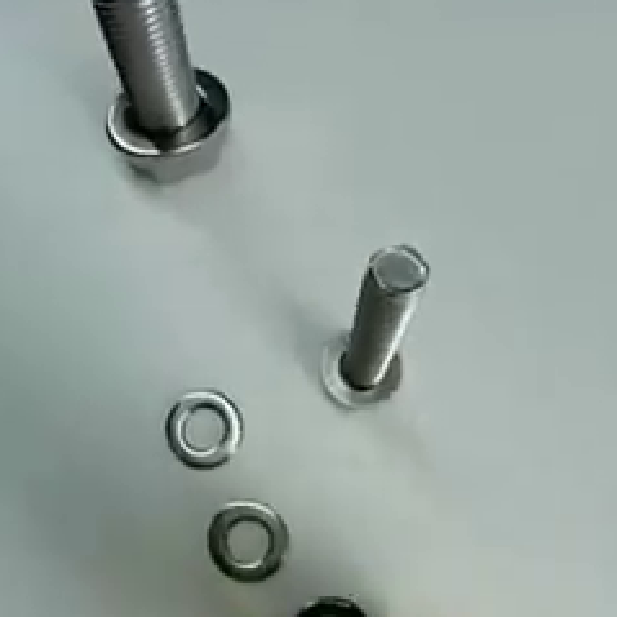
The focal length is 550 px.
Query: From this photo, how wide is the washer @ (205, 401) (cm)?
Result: 1.9 cm.
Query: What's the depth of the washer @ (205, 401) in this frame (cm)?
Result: 13.8 cm.
